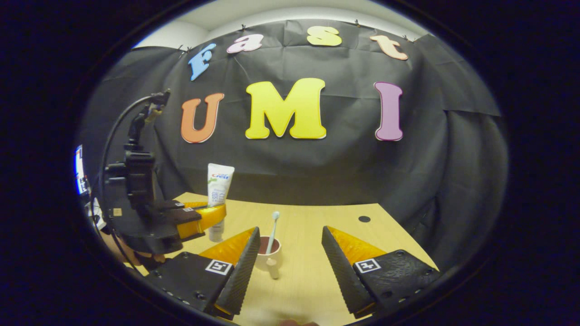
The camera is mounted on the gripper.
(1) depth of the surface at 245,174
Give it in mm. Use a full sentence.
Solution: The distance between the lens and the surface at 245,174 is 666 mm.
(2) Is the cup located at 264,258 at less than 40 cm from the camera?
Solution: yes
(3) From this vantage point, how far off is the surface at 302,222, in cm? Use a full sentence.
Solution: The surface at 302,222 is at a depth of 51.8 cm.
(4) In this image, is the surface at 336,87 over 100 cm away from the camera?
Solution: no
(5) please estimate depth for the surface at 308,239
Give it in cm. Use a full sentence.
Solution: In camera coordinates, the surface at 308,239 has a depth of 41.8 cm.
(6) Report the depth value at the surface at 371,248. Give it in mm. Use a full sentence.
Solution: Measured from the camera, the surface at 371,248 is 85 mm away.
